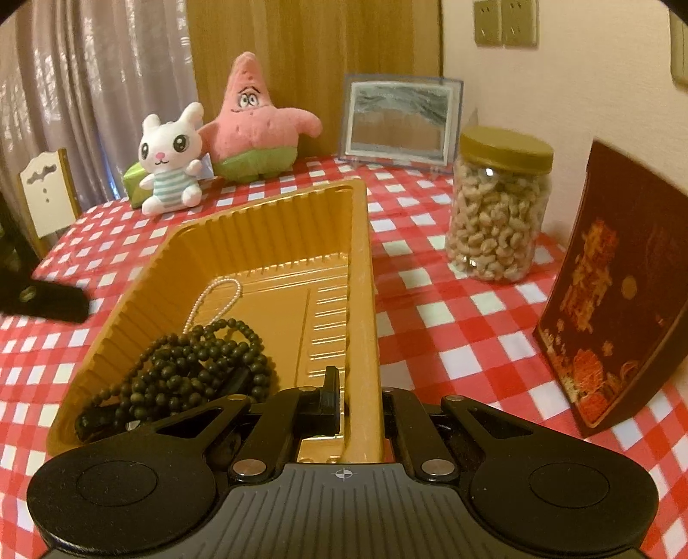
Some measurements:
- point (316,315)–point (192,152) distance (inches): 15.2
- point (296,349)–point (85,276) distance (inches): 15.0
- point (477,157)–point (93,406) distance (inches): 13.3
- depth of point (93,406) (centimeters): 13.9
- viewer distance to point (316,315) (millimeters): 242
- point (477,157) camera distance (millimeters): 240
